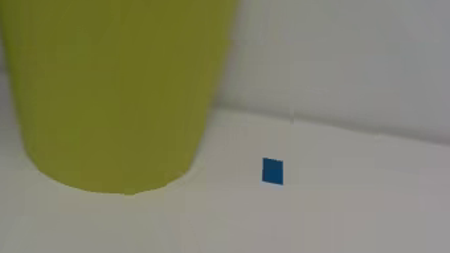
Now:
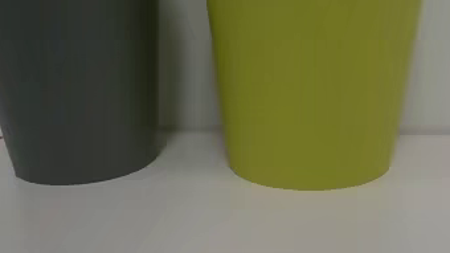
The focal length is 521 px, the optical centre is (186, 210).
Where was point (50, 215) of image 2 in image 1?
out of view
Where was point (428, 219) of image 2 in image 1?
[210, 250]
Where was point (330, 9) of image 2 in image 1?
[124, 14]
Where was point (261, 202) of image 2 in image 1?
[43, 208]
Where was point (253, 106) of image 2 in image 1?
[39, 98]
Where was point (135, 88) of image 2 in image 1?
out of view
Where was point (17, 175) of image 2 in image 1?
out of view
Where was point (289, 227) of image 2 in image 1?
out of view
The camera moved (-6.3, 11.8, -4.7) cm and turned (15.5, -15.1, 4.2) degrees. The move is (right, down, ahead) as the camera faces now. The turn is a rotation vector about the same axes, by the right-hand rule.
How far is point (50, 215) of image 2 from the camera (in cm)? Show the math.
In image 1: out of view, so can't triangulate
Depth ≈ 44.3 cm
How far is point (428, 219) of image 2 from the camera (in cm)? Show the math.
In image 1: (210, 250)
Lens distortion: small
With the camera's turn undone = (210, 250) rotated by (-15.5, 15.1, -4.2) degrees = (368, 398)
Shift in y = 398 - 219 = 179 px
Pixels from centre = 398 - 210 = 188 px
Depth = (focal length * move down - pixels from centre * move ahead) / shift = (521 * 11.8 - 188 * (-4.7)) / 179 = (6147.8 - (-883.6)) / 179 = 7031.4 / 179 = 39.3 cm
